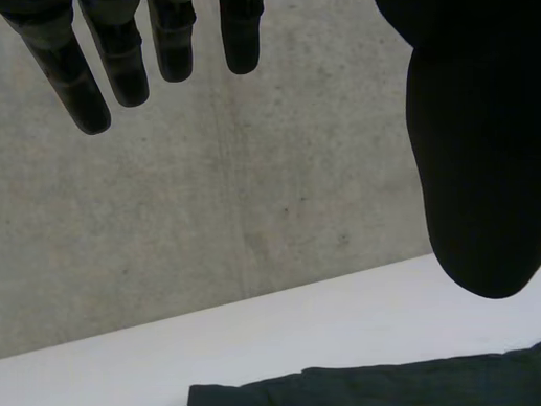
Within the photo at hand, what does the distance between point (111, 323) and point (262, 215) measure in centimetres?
33.2

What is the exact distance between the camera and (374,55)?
821 mm

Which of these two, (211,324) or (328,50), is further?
(328,50)

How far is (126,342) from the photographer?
641mm

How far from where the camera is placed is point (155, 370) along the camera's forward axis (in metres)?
0.532

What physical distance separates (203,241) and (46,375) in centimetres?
32.2

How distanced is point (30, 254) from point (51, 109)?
0.781ft

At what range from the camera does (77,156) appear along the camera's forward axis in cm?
66.3

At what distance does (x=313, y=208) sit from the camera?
80.6 cm

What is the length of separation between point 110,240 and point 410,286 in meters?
0.526

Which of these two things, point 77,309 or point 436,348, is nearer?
point 436,348

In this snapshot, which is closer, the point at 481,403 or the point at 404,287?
the point at 481,403

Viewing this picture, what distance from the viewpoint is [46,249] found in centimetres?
65.7

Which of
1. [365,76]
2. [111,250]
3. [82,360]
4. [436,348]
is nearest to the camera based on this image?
[436,348]

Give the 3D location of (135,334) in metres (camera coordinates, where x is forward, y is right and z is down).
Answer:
(0.671, -0.227, 0.221)

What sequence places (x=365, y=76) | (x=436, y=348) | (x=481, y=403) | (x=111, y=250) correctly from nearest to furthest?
(x=481, y=403) < (x=436, y=348) < (x=111, y=250) < (x=365, y=76)

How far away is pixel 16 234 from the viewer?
2.103 ft

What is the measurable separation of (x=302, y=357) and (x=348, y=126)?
472mm

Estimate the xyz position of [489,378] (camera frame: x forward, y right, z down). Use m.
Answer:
(0.394, 0.211, 0.170)

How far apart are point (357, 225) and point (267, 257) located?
0.200 metres

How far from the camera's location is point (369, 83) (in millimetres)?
823

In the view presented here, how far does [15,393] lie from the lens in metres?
0.518

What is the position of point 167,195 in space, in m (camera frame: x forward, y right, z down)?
(0.714, -0.180, -0.013)
